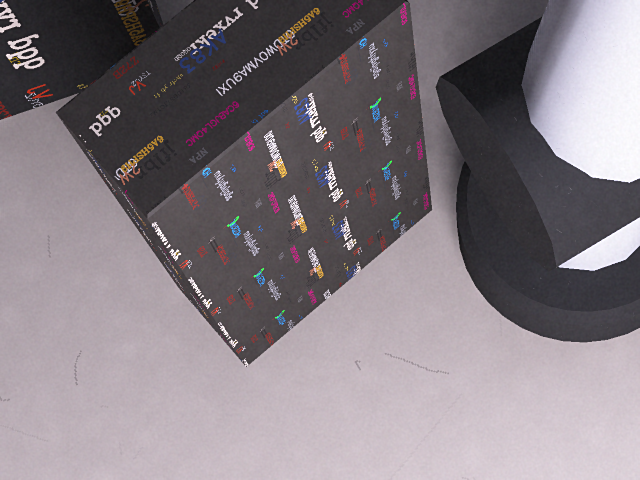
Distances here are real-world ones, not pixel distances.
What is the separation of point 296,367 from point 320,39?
7.81 inches

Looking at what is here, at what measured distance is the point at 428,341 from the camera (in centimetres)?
61.5

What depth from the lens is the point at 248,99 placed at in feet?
1.462

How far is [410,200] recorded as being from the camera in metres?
0.599

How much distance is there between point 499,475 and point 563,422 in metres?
0.031

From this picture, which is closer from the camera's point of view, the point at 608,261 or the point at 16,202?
the point at 608,261

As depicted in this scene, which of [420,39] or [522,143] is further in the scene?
[420,39]

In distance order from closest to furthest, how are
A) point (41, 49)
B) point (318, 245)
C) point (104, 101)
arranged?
1. point (104, 101)
2. point (318, 245)
3. point (41, 49)

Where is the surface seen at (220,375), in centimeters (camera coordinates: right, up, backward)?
(-3.8, -5.2, -61.9)

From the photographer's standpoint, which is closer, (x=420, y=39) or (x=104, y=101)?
(x=104, y=101)

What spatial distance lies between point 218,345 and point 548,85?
0.762ft

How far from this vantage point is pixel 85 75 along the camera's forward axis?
646 millimetres

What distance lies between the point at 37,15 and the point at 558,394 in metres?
0.239

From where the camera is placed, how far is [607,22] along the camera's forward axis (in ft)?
1.166

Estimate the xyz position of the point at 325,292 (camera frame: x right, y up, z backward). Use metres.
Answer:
(0.002, -0.020, -0.614)

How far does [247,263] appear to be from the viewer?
1.724 ft

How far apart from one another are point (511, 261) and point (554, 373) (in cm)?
5.1

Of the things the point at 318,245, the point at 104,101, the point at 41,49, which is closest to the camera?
the point at 104,101

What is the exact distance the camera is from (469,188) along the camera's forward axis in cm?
59.4

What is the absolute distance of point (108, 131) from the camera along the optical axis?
44.7 centimetres

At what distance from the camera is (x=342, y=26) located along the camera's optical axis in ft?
1.474

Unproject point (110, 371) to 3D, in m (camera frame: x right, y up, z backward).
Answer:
(-0.081, -0.051, -0.624)

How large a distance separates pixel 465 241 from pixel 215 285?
11.4cm
